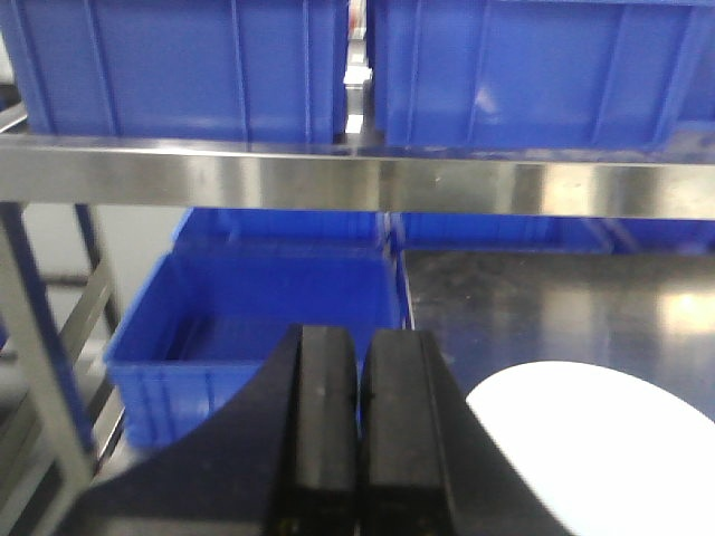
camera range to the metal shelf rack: 74.3 centimeters.
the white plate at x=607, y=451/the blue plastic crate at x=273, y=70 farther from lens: The blue plastic crate.
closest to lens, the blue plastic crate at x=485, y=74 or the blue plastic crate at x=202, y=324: The blue plastic crate at x=485, y=74.
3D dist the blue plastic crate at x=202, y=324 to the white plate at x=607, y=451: 84.7 centimeters.
